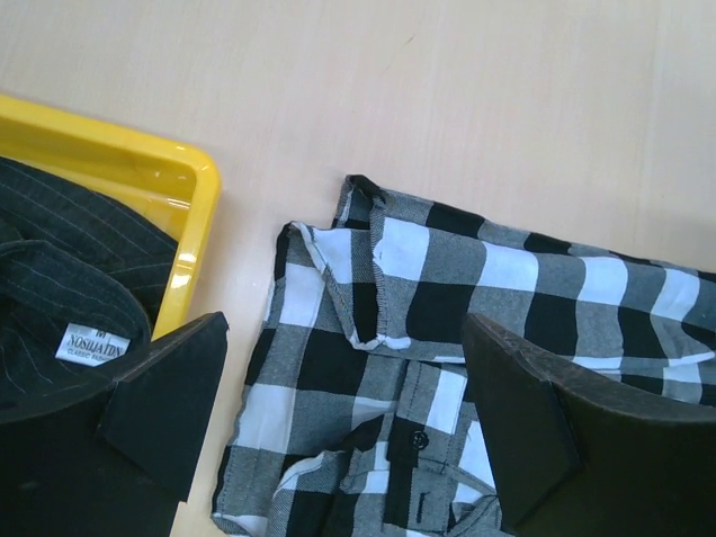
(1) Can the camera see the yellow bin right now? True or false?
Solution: true
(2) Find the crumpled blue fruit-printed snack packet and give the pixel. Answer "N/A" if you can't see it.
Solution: N/A
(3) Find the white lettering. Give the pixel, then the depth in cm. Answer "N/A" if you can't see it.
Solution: N/A
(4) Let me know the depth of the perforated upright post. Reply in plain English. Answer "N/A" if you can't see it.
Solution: N/A
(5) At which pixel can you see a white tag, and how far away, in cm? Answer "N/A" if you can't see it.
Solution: x=94, y=346, 25.1 cm
